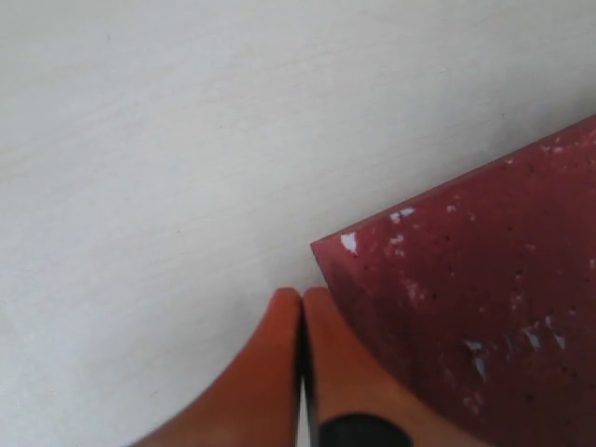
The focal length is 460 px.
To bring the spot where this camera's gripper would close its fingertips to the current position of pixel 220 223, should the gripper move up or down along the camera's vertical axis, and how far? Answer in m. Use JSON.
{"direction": "up", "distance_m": 0.024}

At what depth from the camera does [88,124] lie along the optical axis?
0.547 ft

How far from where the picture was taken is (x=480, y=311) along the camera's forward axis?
0.382 feet

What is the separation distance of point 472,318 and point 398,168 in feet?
0.256

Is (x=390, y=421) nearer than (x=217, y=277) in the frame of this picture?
Yes

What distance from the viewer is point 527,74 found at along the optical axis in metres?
0.195

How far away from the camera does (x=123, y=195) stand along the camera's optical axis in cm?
16.5

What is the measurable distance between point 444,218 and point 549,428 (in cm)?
5.9

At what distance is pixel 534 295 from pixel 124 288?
0.127 m

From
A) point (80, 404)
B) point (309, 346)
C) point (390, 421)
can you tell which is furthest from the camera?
point (80, 404)

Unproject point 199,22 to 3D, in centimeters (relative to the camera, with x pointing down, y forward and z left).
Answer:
(-6.9, 17.8, 3.7)

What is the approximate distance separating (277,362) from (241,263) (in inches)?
3.46

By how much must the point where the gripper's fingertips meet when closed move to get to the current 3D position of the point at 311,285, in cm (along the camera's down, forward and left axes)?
(-0.1, 5.0, -0.4)

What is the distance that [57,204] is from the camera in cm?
16.1

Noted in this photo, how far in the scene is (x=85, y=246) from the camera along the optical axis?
16.0cm

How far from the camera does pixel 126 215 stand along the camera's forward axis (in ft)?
0.537

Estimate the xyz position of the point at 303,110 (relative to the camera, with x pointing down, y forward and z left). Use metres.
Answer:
(-0.036, 0.178, -0.003)

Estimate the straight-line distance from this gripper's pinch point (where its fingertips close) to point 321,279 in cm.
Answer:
5.1

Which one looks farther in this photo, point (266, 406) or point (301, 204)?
point (301, 204)

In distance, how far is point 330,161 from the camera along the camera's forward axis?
17.7cm

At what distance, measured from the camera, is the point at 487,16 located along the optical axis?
7.73 inches

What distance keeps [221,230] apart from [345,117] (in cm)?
6.5

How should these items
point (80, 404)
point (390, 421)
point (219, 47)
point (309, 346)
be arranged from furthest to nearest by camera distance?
point (219, 47)
point (80, 404)
point (309, 346)
point (390, 421)

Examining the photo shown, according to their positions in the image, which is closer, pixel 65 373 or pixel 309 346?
pixel 309 346

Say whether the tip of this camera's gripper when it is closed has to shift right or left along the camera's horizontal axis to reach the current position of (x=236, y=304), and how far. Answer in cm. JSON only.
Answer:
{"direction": "left", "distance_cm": 2.3}

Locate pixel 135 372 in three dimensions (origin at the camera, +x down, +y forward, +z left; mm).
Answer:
(57, 156, 54)

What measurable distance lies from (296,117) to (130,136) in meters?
0.062
